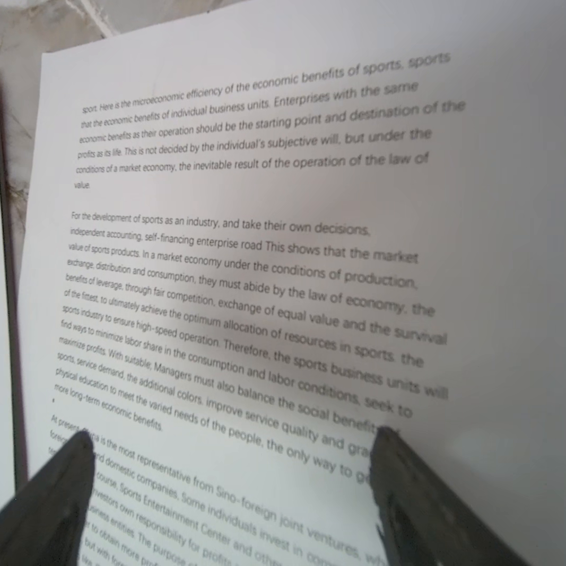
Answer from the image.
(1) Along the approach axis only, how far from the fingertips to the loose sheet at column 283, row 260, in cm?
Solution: 3.7 cm from the fingertips.
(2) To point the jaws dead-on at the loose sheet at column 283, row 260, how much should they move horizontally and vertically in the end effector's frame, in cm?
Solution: You'd move 1.7 cm to the right and 3.2 cm up.
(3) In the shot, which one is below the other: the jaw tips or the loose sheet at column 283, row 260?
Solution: In the shot, the jaw tips are below the loose sheet at column 283, row 260.
